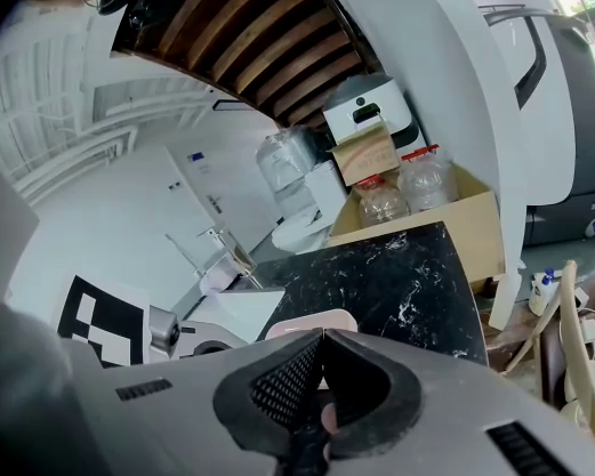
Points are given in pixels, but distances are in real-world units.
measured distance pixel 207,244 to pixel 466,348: 106.4 inches
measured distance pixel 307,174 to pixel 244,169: 101.6 inches
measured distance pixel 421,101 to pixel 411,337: 47.2 inches
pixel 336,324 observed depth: 7.2 inches
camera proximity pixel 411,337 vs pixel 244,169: pixel 411,337
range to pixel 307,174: 38.2 inches
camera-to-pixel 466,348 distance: 3.4 inches
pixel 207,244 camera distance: 93.7 inches
